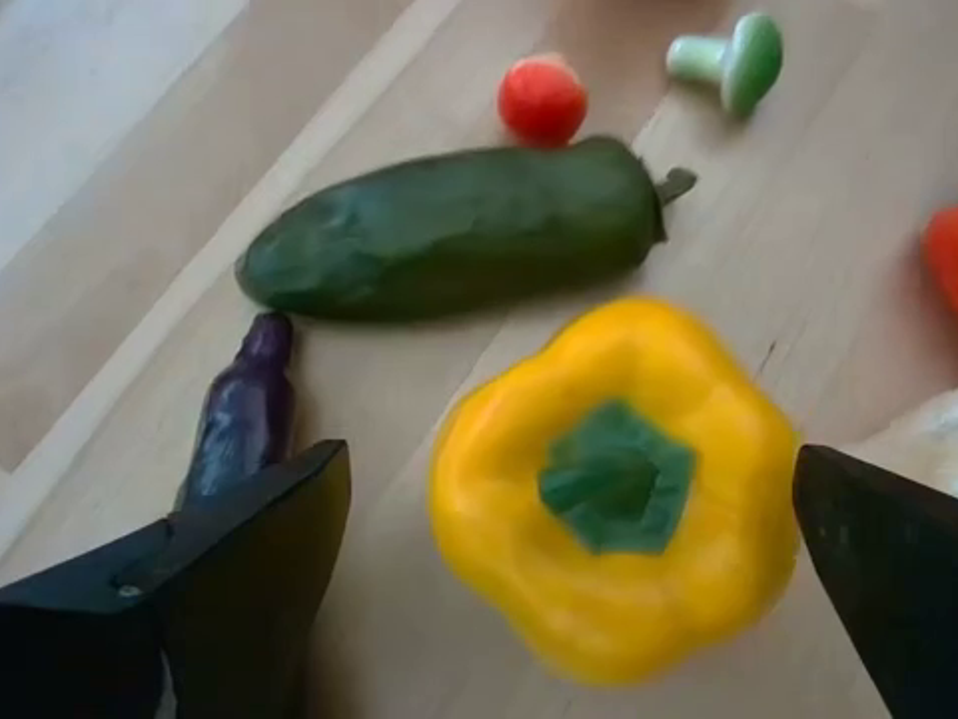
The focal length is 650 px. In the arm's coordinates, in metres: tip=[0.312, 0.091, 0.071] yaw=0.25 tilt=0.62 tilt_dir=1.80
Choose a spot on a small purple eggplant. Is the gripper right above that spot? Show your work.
Small purple eggplant: at (244, 408)
Going straight down, the gripper lands at: (566, 482)
Offset right in the image ≈ -0.079 m
Offset up in the image ≈ 0.024 m
Image right, in the arm's axes = (cos(yaw), sin(yaw)) = (cos(0.25), sin(0.25)) = (0.969, 0.247)
Image up, in the arm's axes = (-sin(yaw), cos(yaw)) = (-0.247, 0.969)
Move = offset right * image right + offset up * image up = -0.079 * (0.969, 0.247) + 0.024 * (-0.247, 0.969) = (-0.082, 0.004) m
Target = tip + move = (0.312, 0.091) + (-0.082, 0.004) = (0.230, 0.095) m
Distance to move = sqrt((-0.082)^2 + 0.004^2) = 0.082 m
Lined up (within 0.02 m)? 0.082 >= 0.02, so no
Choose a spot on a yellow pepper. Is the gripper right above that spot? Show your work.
Yellow pepper: at (613, 480)
Going straight down, the gripper lands at: (566, 482)
Offset right in the image ≈ 0.008 m
Offset up in the image ≈ 0.001 m
Image right, in the arm's axes = (cos(yaw), sin(yaw)) = (cos(0.25), sin(0.25)) = (0.969, 0.247)
Image up, in the arm's axes = (-sin(yaw), cos(yaw)) = (-0.247, 0.969)
Move = offset right * image right + offset up * image up = 0.008 * (0.969, 0.247) + 0.001 * (-0.247, 0.969) = (0.008, 0.003) m
Target = tip + move = (0.312, 0.091) + (0.008, 0.003) = (0.320, 0.094) m
Distance to move = sqrt(0.008^2 + 0.003^2) = 0.009 m
Lined up (within 0.02 m)? 0.009 < 0.02, so yes
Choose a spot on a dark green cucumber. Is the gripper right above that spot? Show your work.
Dark green cucumber: at (456, 230)
Going straight down, the gripper lands at: (566, 482)
Offset right in the image ≈ -0.025 m
Offset up in the image ≈ 0.071 m
Image right, in the arm's axes = (cos(yaw), sin(yaw)) = (cos(0.25), sin(0.25)) = (0.969, 0.247)
Image up, in the arm's axes = (-sin(yaw), cos(yaw)) = (-0.247, 0.969)
Move = offset right * image right + offset up * image up = -0.025 * (0.969, 0.247) + 0.071 * (-0.247, 0.969) = (-0.042, 0.063) m
Target = tip + move = (0.312, 0.091) + (-0.042, 0.063) = (0.270, 0.154) m
Distance to move = sqrt((-0.042)^2 + 0.063^2) = 0.076 m
Lined up (within 0.02 m)? 0.076 >= 0.02, so no
